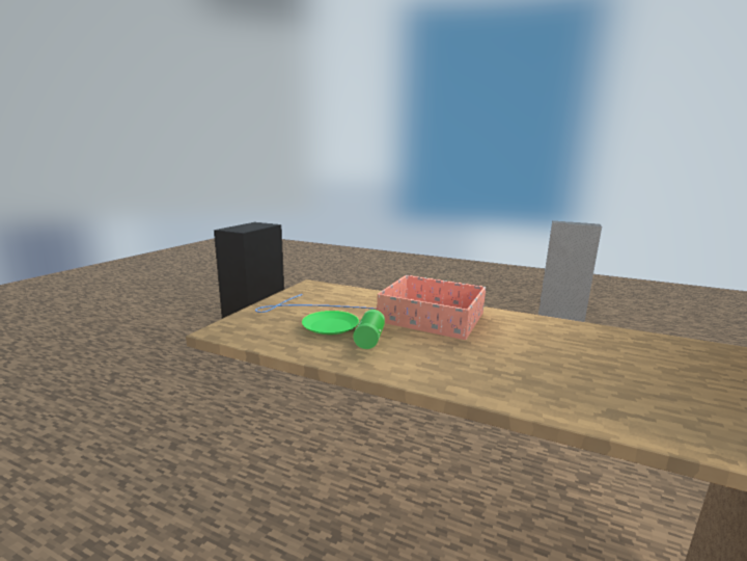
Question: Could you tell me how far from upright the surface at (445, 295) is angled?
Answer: 0 degrees.

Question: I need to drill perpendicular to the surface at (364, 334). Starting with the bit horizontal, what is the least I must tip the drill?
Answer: 0 degrees.

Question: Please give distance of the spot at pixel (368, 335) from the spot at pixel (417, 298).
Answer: 37.1 centimeters.

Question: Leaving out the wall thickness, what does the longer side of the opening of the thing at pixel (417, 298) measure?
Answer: 23.7 centimeters.

